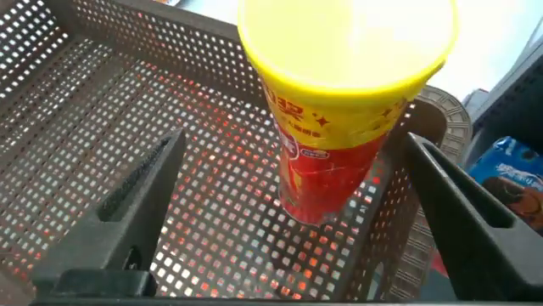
Operator: how much behind point (405, 125) is point (81, 206)
Robot: 5.2 centimeters
Operator: the depth at point (214, 291)?
Robot: 24.8 centimeters
Operator: Range to point (30, 257)?
Robot: 27.1 centimeters
Operator: How far are point (81, 206) and point (214, 291) from each other?
Robot: 17.1 centimeters
Operator: Distance of point (405, 125) relative to point (30, 257)?
Robot: 37.8 centimeters
